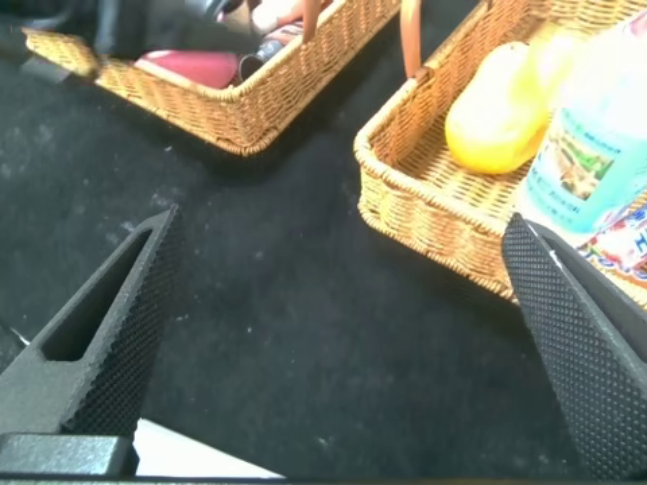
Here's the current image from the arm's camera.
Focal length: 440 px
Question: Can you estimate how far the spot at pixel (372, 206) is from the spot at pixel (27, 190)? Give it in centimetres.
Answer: 32.5

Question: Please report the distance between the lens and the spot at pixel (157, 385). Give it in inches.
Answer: 11.3

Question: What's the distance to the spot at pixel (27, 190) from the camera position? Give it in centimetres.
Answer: 40.3

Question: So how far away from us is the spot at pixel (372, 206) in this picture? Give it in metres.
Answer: 0.329

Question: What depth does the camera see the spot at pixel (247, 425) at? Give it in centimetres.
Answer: 26.8

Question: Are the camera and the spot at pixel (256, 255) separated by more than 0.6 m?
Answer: No

